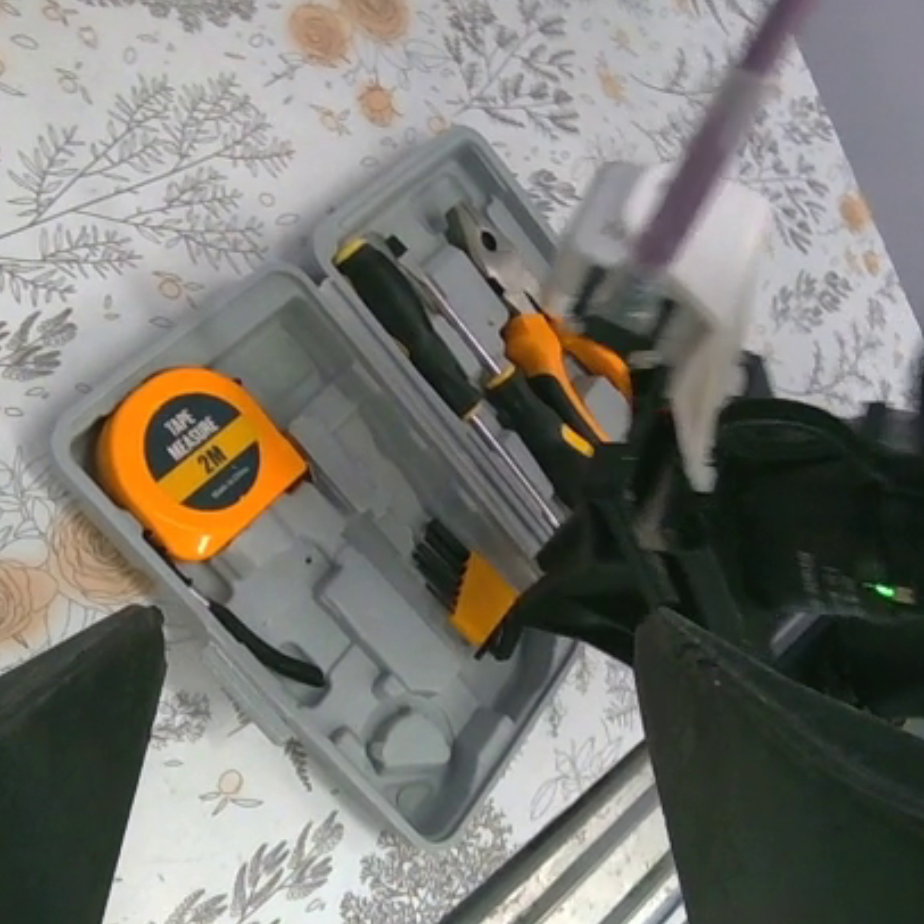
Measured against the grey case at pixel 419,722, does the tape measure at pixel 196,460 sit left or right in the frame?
left
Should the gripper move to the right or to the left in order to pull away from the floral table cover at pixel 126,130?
right
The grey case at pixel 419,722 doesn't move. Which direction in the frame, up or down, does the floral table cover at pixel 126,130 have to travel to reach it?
down
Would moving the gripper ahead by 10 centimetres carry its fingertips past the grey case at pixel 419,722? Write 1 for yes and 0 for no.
1
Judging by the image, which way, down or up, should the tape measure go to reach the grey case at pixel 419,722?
down
